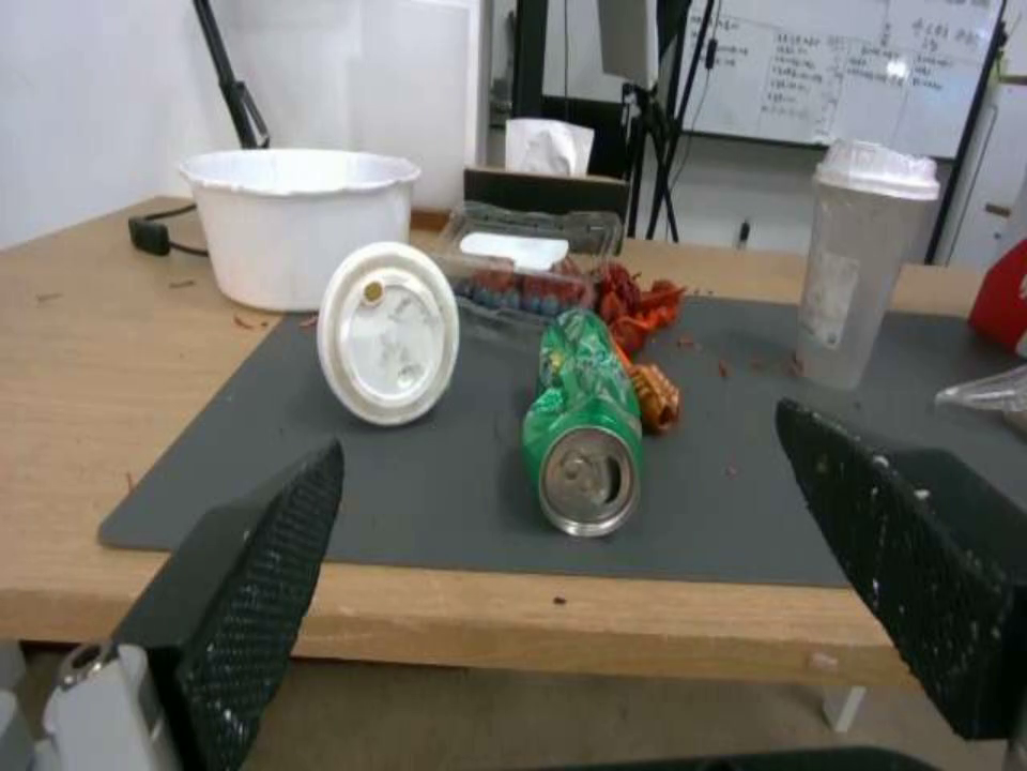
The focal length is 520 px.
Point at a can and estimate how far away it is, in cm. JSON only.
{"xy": [583, 426], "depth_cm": 26.3}
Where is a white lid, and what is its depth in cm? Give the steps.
Position in the image: (386, 322)
Endpoints: (318, 333), (458, 333)
Size in the image = 458 - 318 = 140 px
True size ≈ 8.9 cm
Distance = focal length · true size / size in the image = 520 · 8.9 / 140 = 33.1 cm
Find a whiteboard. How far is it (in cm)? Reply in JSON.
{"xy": [808, 71], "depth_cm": 235.1}
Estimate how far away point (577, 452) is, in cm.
27.1
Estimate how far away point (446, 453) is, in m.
0.337
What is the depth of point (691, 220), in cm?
277.8
